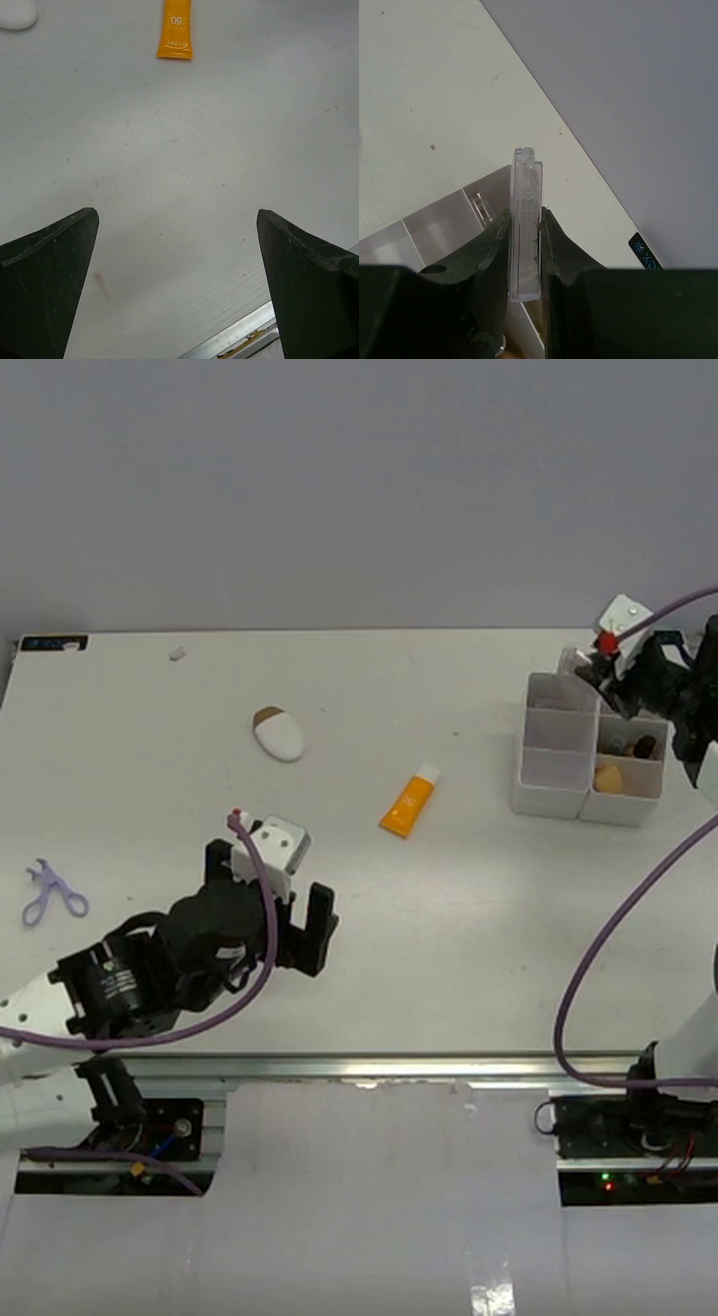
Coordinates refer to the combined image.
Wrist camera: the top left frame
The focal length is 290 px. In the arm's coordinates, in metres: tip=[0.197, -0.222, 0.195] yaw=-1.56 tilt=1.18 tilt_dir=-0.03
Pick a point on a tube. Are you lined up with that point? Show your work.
Tube: pixel (176, 30)
Going straight down, the gripper lands at: (165, 244)
Error right in the picture ≈ 0.006 m
Error up in the picture ≈ 0.266 m
Picture right, in the arm's axes = (cos(yaw), sin(yaw)) = (cos(-1.56), sin(-1.56)) = (0.011, -1.000)
Picture up, in the arm's axes = (-sin(yaw), cos(yaw)) = (1.000, 0.011)
Move = error right * picture right + error up * picture up = 0.006 * (0.011, -1.000) + 0.266 * (1.000, 0.011) = (0.266, -0.003) m
New position = tip + move = (0.197, -0.222) + (0.266, -0.003) = (0.463, -0.225) m
Length of the move = sqrt(0.266^2 + (-0.003)^2) = 0.266 m
Lined up (within 0.02 m)? 0.266 >= 0.02, so no
